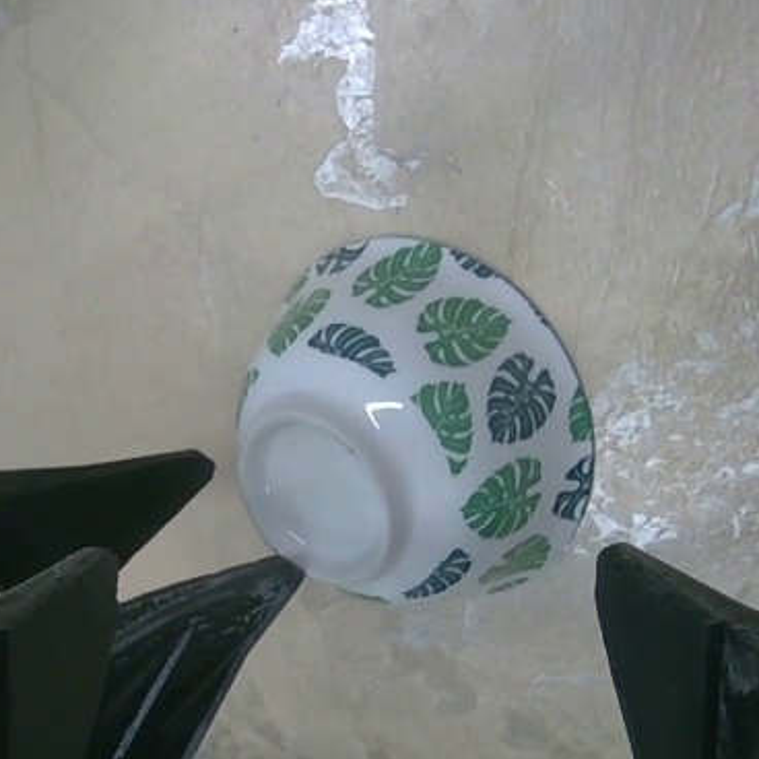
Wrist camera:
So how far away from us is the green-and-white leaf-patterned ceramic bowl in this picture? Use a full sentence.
The depth at the green-and-white leaf-patterned ceramic bowl is 21 cm.
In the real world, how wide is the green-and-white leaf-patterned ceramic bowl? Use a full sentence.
Edge to edge, the green-and-white leaf-patterned ceramic bowl spans 10 cm.
